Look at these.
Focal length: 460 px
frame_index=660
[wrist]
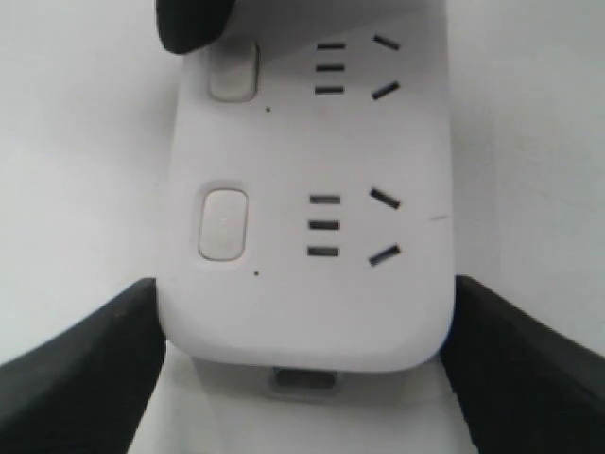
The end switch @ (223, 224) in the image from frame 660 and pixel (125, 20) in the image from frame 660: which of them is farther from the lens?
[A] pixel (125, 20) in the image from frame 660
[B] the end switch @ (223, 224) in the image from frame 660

[A]

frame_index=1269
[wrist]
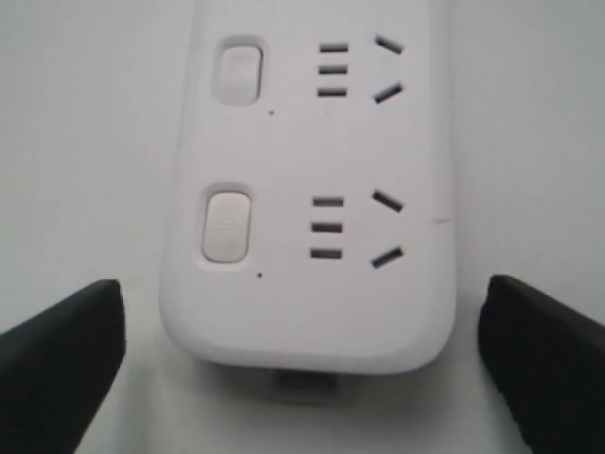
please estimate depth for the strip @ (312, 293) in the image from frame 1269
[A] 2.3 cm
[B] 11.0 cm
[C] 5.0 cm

[B]

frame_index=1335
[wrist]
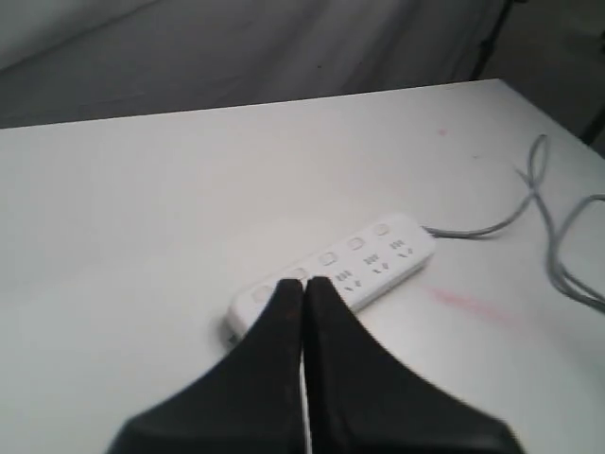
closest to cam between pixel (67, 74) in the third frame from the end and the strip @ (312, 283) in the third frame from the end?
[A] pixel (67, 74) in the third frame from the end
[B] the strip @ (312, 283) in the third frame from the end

[B]

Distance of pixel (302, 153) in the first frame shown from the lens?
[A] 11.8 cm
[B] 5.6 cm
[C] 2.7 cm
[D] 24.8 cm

[A]

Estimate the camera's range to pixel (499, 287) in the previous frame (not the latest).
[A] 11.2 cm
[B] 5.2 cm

[A]

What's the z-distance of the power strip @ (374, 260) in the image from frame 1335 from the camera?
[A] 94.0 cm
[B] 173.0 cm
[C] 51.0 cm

[C]

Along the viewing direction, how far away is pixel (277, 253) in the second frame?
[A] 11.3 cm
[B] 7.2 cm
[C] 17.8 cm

[A]

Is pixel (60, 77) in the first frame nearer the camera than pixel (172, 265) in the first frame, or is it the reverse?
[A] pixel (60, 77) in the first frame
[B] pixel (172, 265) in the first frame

[B]

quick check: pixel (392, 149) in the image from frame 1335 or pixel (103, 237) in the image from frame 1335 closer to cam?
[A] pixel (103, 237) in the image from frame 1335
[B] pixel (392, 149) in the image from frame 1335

[A]

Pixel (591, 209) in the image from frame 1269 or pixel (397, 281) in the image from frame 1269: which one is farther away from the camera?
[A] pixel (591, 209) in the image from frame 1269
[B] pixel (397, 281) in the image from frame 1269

[A]

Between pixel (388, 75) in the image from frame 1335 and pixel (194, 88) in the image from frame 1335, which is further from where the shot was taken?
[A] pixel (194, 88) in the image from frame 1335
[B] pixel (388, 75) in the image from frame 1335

[B]

